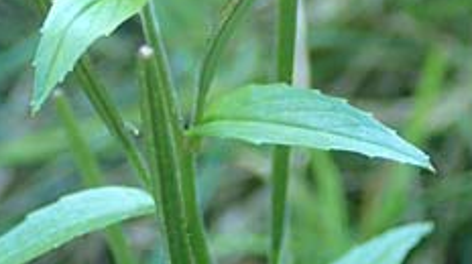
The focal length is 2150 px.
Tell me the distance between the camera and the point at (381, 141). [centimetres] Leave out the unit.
15.2
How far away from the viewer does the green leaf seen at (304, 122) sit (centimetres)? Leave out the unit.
15.5
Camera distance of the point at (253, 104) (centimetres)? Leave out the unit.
15.9
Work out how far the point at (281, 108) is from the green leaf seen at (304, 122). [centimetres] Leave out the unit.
0.3
